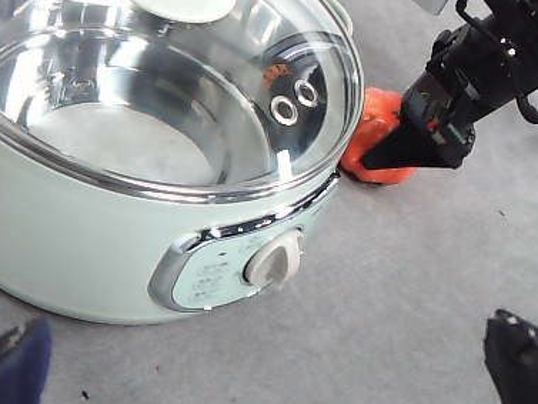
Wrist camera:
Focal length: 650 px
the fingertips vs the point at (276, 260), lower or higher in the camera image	lower
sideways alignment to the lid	4.3 inches left
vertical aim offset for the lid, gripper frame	1.1 inches up
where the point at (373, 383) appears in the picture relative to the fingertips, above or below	below
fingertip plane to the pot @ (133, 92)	14.2 inches
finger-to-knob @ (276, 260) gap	8.4 inches
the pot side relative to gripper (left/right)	left
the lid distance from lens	17.2 inches
